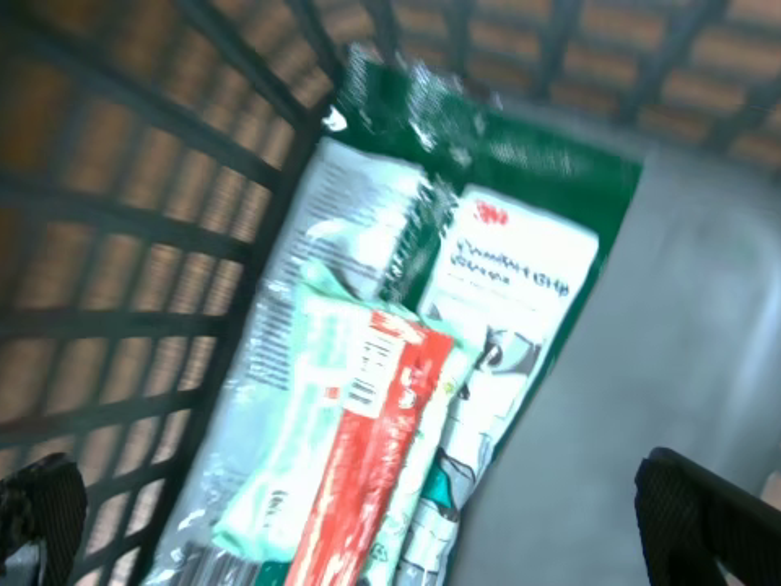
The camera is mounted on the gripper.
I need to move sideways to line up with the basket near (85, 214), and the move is three inches left.
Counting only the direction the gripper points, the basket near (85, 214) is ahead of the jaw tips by three inches.
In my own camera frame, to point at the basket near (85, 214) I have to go up.
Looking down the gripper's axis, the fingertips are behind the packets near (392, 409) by four inches.
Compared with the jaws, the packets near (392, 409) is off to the right.
